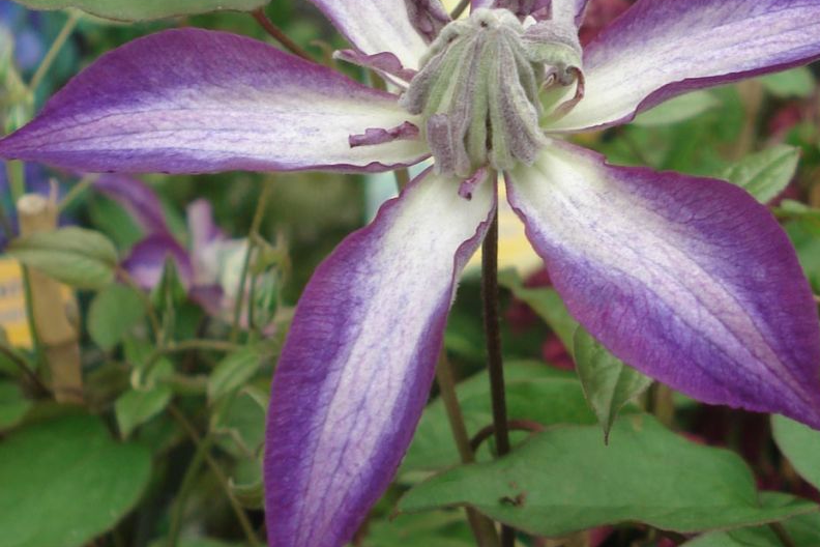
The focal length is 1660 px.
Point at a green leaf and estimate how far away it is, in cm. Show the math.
Position in the image: (606, 484)
Edge pixels: (411, 490), (812, 507)
Span in pixels = √((812 - 411)² + (507 - 490)²) = 401 px
Physical span ≈ 6.4 cm
Distance = focal length × physical span / span in pixels = 1660 × 6.4 / 401 = 26.5 cm
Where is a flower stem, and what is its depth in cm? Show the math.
Position in the image: (493, 340)
Edge pixels: (495, 214), (501, 454)
Span in pixels = √((501 - 495)² + (454 - 214)²) = 240 px
Physical span ≈ 3.8 cm
Distance = focal length × physical span / span in pixels = 1660 × 3.8 / 240 = 26.3 cm
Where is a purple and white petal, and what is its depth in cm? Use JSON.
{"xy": [360, 372], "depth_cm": 23.3}
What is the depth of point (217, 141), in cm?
24.6
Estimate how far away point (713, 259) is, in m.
0.235
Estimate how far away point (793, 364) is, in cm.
22.6
